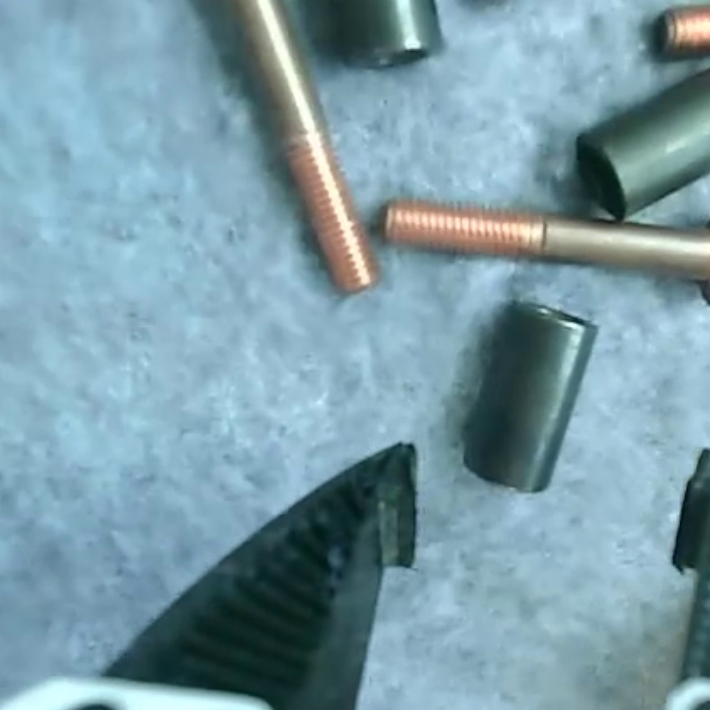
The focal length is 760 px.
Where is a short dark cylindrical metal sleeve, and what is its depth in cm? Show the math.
Location: (532, 393)
Edge pixels: (496, 482), (552, 309)
Span in the image = √((552 - 496)² + (482 - 309)²) = 182 px
Actual span ≈ 3.5 cm
Distance = focal length × actual span / span in the image = 760 × 3.5 / 182 = 14.6 cm
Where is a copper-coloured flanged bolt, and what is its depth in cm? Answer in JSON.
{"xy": [586, 235], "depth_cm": 14.3}
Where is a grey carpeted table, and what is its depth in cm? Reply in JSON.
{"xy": [80, 343], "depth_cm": 14.0}
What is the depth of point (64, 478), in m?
0.144
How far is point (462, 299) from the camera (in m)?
0.150
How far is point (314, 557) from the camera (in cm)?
9.9
